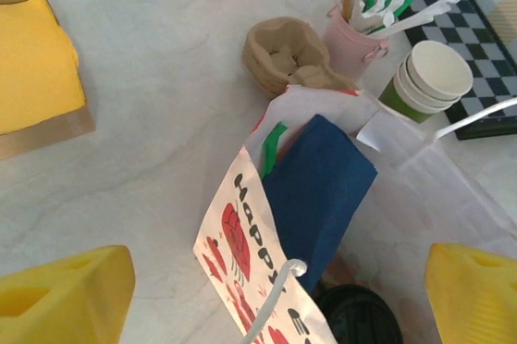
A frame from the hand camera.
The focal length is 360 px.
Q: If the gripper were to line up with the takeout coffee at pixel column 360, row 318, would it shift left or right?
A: right
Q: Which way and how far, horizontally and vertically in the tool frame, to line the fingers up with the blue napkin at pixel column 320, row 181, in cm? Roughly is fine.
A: 3 cm to the right / 9 cm down
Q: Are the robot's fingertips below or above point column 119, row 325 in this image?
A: above
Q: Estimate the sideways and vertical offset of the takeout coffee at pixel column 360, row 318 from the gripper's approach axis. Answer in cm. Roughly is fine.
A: 7 cm to the right / 20 cm down
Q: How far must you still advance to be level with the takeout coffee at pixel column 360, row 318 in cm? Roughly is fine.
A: around 13 cm
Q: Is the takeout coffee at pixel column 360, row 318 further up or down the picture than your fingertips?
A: down
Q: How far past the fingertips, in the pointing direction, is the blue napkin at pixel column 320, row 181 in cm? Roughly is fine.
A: around 16 cm
